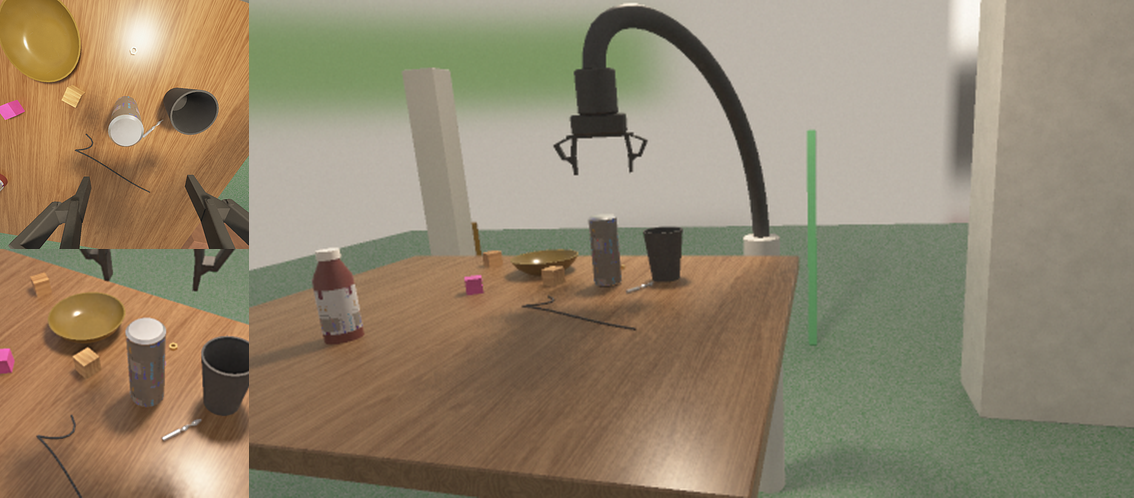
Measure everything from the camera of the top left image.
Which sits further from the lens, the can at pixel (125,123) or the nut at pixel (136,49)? The nut
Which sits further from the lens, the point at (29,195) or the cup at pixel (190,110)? The point at (29,195)
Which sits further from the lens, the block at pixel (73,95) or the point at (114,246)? The point at (114,246)
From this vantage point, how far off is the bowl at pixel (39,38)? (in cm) 27.7 centimeters
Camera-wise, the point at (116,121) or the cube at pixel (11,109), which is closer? The point at (116,121)
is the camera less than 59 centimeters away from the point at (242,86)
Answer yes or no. Yes
